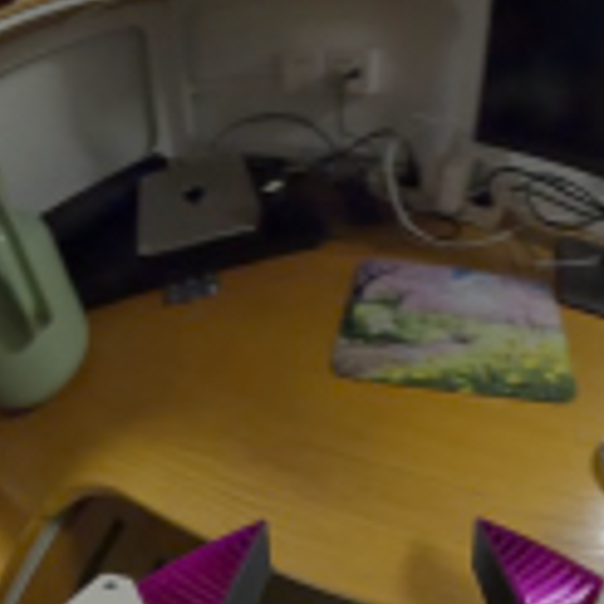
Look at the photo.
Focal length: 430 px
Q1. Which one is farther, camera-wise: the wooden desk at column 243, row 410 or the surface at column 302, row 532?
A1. the wooden desk at column 243, row 410

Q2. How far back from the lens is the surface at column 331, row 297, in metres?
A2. 0.531 m

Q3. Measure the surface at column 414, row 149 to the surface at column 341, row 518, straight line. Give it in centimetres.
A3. 57.6 cm

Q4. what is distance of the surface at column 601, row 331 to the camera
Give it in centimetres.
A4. 45.3 cm

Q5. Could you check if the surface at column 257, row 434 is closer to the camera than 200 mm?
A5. no

